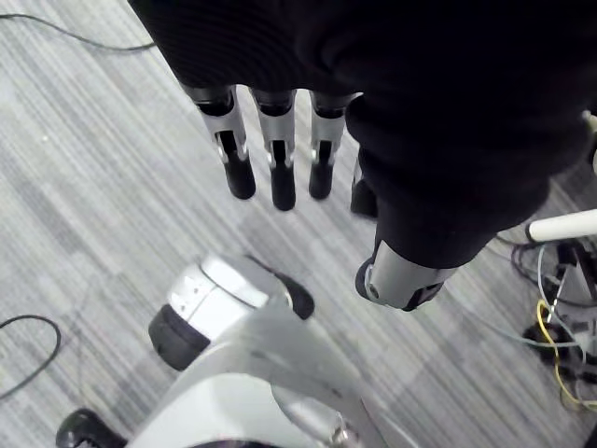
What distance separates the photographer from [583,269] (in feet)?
2.289

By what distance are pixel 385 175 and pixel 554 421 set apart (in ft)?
3.098

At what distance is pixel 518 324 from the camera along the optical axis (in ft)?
2.232

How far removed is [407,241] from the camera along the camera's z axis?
0.084m

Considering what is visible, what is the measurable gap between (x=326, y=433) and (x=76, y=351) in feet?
1.927

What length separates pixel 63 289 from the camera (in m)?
0.505

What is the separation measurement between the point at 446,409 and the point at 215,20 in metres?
0.767

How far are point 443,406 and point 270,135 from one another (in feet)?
2.302

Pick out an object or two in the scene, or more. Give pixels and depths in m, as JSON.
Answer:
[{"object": "striped floor", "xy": [85, 196], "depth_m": 0.537}]

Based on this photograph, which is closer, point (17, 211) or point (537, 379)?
point (17, 211)

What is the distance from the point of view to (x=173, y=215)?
561mm

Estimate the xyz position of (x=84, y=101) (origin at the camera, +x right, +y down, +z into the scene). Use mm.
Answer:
(-459, -270, 567)

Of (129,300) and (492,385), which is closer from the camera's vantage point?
(129,300)

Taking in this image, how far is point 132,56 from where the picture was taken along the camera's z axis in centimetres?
60.4

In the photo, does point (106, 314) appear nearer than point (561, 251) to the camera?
Yes

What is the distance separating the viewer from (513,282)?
27.60 inches

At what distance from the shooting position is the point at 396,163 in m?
0.062

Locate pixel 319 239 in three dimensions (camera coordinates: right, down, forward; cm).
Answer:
(2.7, 1.5, 61.6)
